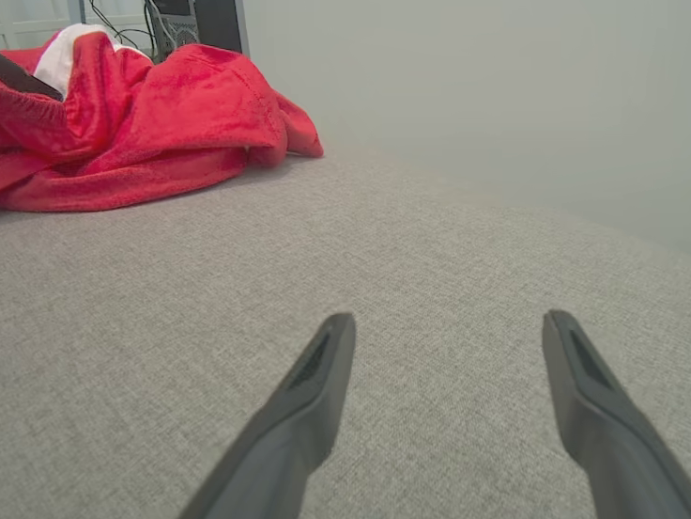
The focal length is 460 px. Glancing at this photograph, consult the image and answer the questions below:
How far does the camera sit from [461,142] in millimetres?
662

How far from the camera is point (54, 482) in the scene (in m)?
0.151

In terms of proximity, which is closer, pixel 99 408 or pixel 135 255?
pixel 99 408

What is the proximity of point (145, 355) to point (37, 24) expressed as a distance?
104.77 inches

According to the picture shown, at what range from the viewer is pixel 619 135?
1.631 ft

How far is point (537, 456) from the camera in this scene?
0.131 meters

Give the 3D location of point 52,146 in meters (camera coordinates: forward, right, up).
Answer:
(0.314, -0.171, 0.066)

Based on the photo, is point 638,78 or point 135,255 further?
point 638,78

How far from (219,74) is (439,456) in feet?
1.023

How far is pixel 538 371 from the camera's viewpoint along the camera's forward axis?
162mm

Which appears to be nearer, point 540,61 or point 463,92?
point 540,61

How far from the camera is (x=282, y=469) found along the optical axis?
0.233ft

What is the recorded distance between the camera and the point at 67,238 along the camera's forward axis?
28.2cm

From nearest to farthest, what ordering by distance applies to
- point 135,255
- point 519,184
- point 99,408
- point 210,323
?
point 99,408 < point 210,323 < point 135,255 < point 519,184

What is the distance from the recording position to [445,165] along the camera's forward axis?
27.26 inches

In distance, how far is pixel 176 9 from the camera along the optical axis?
1.551 m

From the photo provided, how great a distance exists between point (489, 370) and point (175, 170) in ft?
0.787

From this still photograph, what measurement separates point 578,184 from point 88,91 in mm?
505

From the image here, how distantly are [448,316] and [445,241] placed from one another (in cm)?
7.3

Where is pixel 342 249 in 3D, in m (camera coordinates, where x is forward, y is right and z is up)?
(0.251, -0.001, 0.005)

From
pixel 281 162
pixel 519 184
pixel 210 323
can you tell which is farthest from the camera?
pixel 519 184

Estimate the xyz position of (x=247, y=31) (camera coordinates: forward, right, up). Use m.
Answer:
(0.921, -0.174, 0.418)

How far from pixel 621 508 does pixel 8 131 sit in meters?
0.358
